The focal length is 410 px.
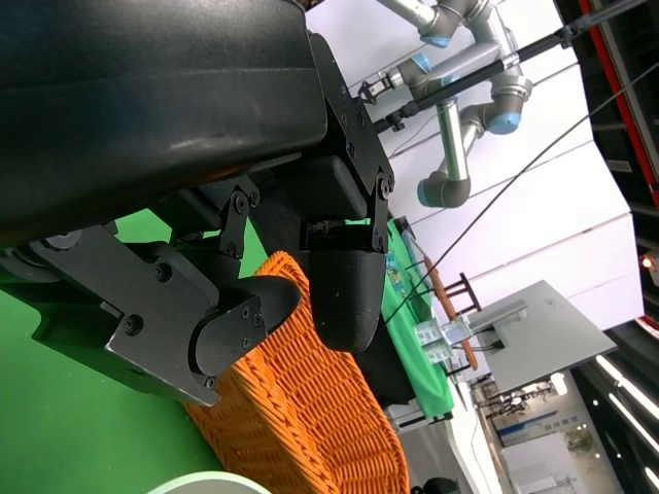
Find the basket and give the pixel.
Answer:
[300,413]

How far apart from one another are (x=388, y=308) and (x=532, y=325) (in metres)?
0.732

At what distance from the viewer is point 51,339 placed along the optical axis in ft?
0.327

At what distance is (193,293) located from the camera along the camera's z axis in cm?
10.9

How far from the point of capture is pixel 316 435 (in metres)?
0.444

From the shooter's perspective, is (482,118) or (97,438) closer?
(97,438)

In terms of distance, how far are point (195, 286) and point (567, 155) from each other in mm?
2082

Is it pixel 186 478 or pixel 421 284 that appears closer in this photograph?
pixel 186 478

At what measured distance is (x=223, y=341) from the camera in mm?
119

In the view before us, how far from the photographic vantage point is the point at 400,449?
45.6 centimetres

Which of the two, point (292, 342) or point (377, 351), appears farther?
point (377, 351)

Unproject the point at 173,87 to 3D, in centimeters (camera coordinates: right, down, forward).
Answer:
(-2.8, -2.7, 6.8)

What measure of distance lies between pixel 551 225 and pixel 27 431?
81.21 inches

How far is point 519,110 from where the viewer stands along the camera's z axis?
151.3 centimetres

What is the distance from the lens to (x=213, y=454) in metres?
0.311

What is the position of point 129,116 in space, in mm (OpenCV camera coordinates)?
(-33, -21, 63)

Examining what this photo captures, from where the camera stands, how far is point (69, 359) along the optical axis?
0.789 feet

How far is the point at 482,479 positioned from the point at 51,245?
4.283ft
